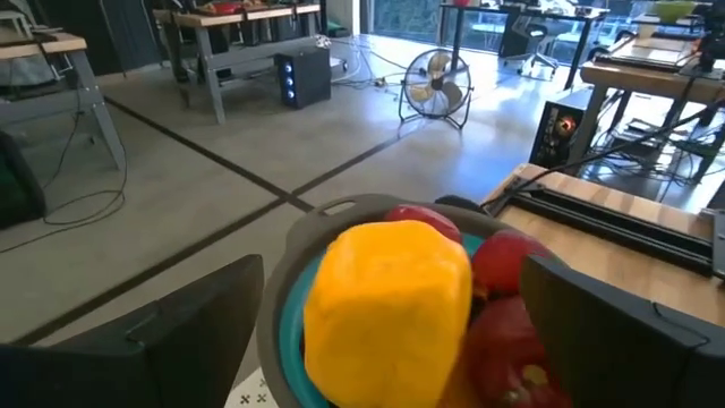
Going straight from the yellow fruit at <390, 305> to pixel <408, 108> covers 3.55 m.
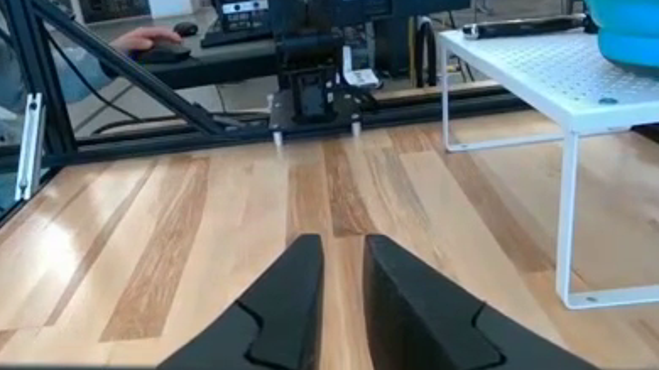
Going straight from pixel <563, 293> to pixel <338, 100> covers 0.47 m.
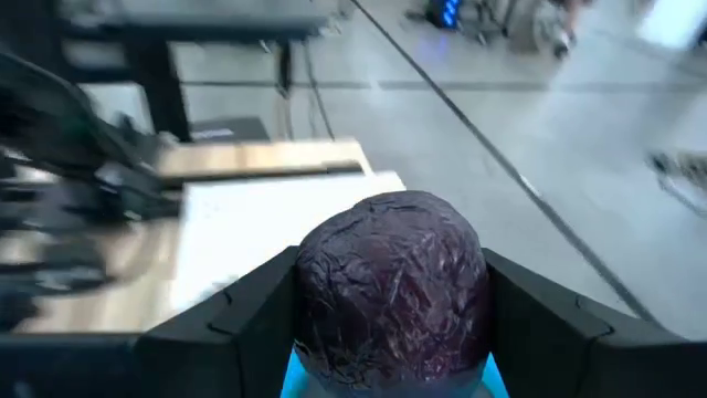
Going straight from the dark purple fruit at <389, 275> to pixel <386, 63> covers 3.57 m.
